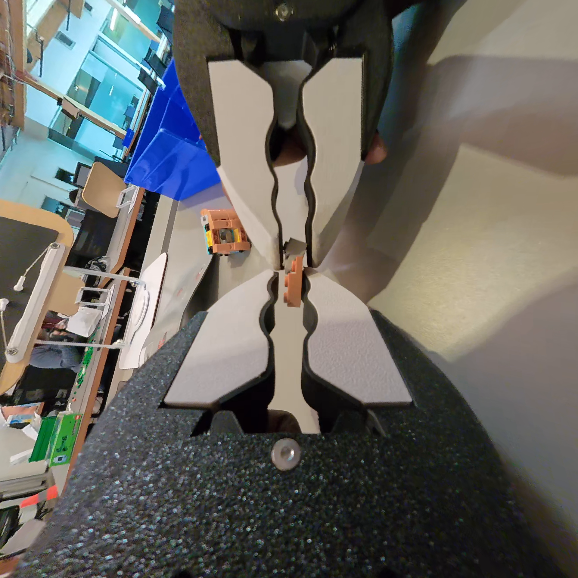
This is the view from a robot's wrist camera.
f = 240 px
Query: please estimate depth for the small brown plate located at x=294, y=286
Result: Its depth is about 11.5 cm.
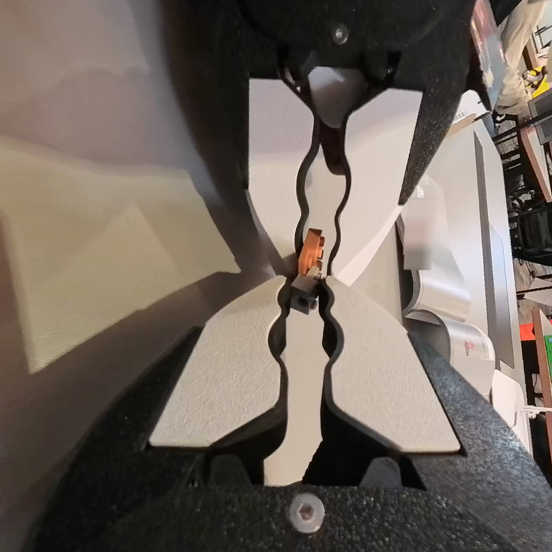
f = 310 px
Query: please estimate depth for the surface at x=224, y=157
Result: Its depth is about 18.4 cm.
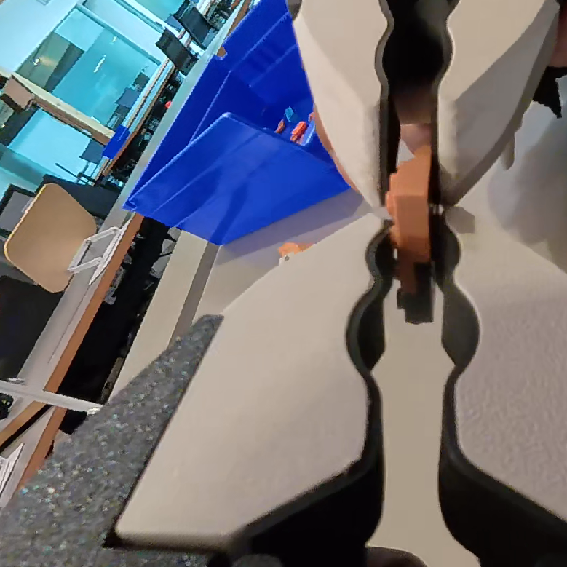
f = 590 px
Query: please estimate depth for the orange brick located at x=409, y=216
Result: Its depth is about 11.4 cm.
